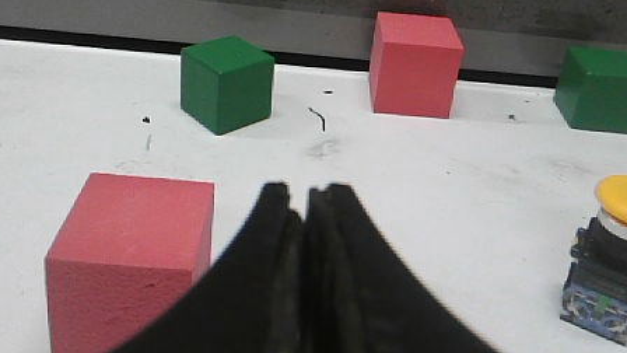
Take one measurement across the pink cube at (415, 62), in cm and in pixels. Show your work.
True size ≈ 7.8 cm
Opposite edges: (411, 114), (420, 16)
Size in the image = √((420 − 411)² + (114 − 16)²) = 98 px
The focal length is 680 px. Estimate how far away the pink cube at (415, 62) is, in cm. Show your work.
Distance = focal length × true size ÷ size in the image = 680 × 7.8 ÷ 98 = 54.1 cm
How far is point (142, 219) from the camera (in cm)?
29.5
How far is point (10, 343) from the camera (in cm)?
30.4
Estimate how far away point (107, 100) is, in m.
0.501
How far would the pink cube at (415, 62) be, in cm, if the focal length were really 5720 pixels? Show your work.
Distance = focal length × true size ÷ size in the image = 5720 × 7.8 ÷ 98 = 455.3 cm
